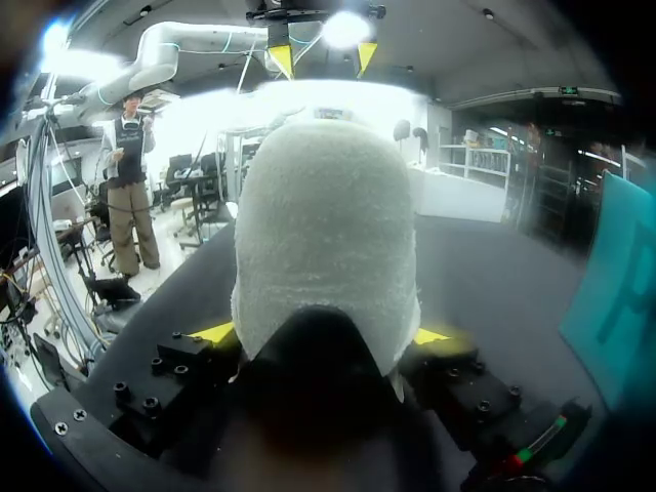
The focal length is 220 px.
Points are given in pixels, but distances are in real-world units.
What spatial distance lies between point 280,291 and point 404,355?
61 mm

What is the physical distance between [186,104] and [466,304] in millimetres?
5428

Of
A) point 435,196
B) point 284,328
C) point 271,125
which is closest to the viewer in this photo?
point 284,328

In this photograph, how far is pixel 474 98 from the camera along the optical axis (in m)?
2.83

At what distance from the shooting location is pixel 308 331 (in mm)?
63

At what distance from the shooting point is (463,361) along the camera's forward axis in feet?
0.20

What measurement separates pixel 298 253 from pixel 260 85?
16.486 feet

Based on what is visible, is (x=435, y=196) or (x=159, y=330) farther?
(x=435, y=196)

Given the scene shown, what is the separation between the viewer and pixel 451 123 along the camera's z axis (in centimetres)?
391.2

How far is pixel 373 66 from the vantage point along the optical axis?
332.5 cm

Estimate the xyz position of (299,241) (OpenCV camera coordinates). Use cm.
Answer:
(-0.7, -0.2, 6.7)

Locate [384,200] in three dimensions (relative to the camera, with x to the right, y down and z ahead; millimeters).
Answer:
(21, -16, 69)

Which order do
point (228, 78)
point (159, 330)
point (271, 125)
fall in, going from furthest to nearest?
1. point (228, 78)
2. point (271, 125)
3. point (159, 330)

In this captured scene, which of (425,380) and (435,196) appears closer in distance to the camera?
(425,380)

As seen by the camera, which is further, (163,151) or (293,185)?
(163,151)

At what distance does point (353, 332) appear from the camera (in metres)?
0.06

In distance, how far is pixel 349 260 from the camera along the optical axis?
0.07 metres

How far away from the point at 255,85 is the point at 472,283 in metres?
5.05

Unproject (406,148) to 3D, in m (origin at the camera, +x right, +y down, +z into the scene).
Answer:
(1.918, -2.259, 4.241)

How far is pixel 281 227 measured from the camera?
6.8 centimetres

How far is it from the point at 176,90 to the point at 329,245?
5542 millimetres

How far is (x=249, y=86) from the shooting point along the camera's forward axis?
3.49m

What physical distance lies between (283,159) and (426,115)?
5.57 m
